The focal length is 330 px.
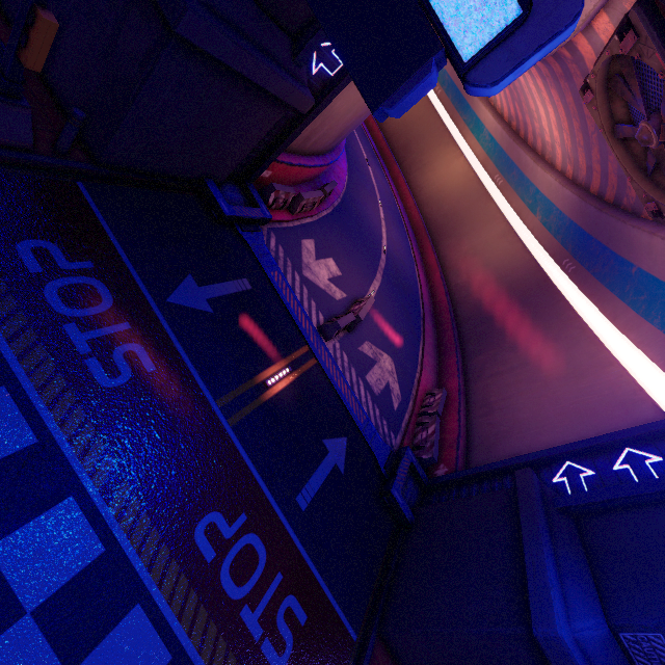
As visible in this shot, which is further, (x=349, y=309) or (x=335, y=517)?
(x=349, y=309)

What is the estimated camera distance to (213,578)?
567 cm

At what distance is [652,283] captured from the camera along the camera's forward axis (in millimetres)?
13578

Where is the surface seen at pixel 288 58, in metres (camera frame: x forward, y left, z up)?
(7.82, 1.04, 6.44)

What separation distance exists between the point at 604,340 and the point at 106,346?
19.0m

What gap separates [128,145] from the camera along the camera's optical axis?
7.41 metres

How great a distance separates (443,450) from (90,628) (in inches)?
484

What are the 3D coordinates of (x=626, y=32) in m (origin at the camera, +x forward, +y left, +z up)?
(8.29, -7.32, 7.47)

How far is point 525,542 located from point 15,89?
13.1m

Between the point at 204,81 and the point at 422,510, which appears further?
the point at 422,510

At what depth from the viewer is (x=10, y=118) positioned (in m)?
5.80

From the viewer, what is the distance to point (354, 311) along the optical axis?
13.9 meters

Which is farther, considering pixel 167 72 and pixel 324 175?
pixel 324 175

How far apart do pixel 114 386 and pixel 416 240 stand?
32.5m

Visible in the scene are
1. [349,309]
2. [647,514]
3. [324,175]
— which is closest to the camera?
[647,514]

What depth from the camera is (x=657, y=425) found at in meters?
8.81

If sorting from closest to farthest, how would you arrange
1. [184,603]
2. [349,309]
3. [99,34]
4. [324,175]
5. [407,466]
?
[184,603], [99,34], [407,466], [349,309], [324,175]

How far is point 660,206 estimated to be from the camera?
444 inches

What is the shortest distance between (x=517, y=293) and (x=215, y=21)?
71.9ft

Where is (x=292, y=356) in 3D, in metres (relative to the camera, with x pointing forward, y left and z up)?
(10.05, 1.21, -0.74)

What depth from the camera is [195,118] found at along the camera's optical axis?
305 inches

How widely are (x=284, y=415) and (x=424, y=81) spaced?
749 cm

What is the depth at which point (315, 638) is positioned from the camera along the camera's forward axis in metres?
6.59
